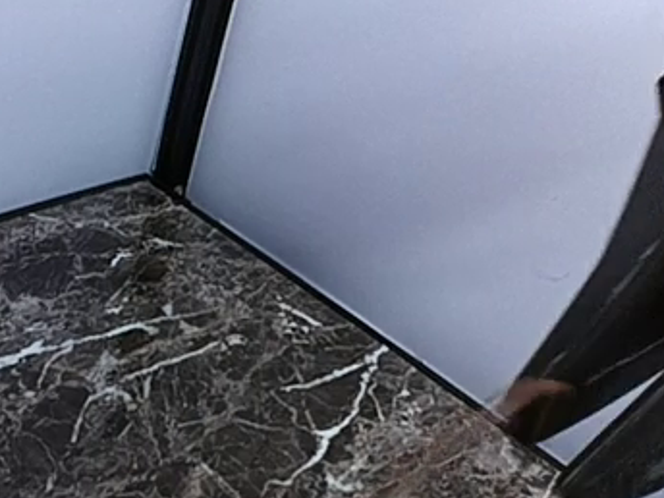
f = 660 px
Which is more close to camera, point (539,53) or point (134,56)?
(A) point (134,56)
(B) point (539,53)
(B)
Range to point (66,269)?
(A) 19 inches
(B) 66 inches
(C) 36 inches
(A)
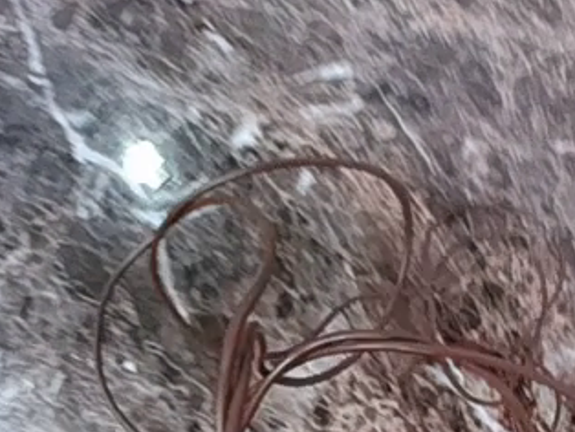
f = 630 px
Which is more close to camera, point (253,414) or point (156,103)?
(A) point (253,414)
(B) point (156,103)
(A)
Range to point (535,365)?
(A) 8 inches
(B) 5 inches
(A)
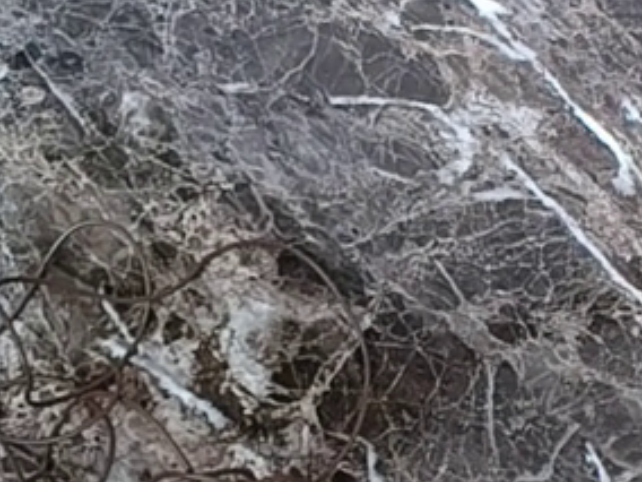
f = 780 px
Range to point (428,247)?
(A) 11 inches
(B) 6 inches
(A)
